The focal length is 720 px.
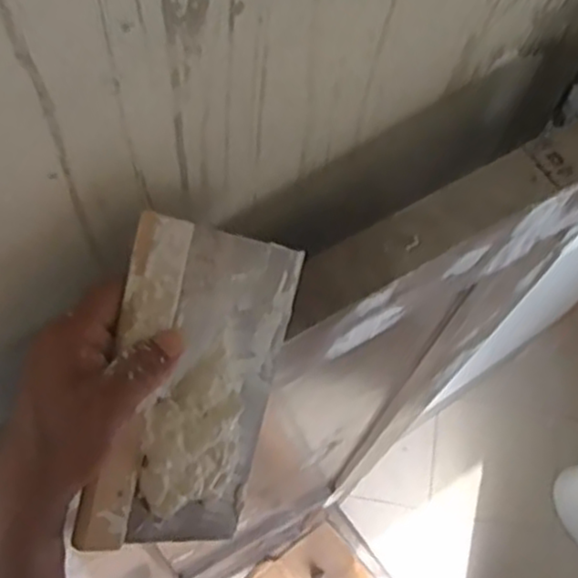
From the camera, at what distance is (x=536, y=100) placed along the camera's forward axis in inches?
27.61

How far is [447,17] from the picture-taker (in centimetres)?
49.9

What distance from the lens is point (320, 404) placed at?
1617 millimetres

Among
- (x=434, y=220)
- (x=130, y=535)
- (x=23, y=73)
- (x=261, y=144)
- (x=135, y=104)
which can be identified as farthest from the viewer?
(x=434, y=220)

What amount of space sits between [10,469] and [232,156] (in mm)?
231

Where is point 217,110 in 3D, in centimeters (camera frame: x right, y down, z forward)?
(-4.1, -10.0, 41.3)

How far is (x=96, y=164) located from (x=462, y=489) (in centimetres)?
262.6

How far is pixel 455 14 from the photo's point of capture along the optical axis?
502 mm

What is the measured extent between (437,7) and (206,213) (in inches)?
7.71

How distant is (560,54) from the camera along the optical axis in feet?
2.177

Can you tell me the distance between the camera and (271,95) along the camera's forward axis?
0.437 meters

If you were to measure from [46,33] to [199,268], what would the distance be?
0.538 ft

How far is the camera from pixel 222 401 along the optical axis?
434mm

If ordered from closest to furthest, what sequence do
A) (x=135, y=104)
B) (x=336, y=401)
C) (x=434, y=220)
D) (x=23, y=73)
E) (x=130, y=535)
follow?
(x=23, y=73), (x=135, y=104), (x=130, y=535), (x=434, y=220), (x=336, y=401)

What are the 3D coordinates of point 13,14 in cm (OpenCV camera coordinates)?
(-10.6, -10.5, 27.9)

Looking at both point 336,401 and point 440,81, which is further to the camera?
point 336,401

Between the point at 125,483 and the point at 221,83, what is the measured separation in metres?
0.231

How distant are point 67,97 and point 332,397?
1322mm

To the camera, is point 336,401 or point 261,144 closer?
point 261,144

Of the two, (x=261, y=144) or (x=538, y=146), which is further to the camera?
(x=538, y=146)

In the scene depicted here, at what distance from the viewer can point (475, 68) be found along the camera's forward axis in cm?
59.0

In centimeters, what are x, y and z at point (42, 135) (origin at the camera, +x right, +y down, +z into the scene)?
(-11.6, -7.2, 33.8)

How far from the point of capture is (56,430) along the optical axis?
1.178 feet
